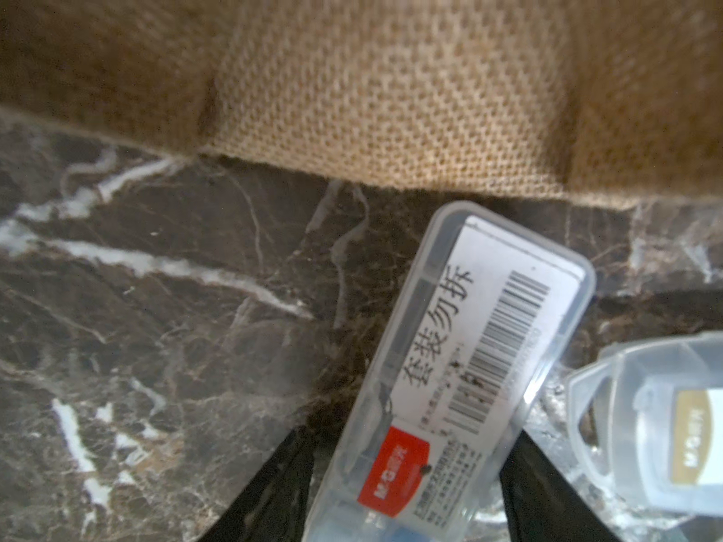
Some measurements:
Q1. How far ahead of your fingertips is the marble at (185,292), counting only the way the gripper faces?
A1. 0.017 m

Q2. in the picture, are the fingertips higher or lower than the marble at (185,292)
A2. lower

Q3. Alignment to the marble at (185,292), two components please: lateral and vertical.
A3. 0.066 m to the left, 0.041 m up

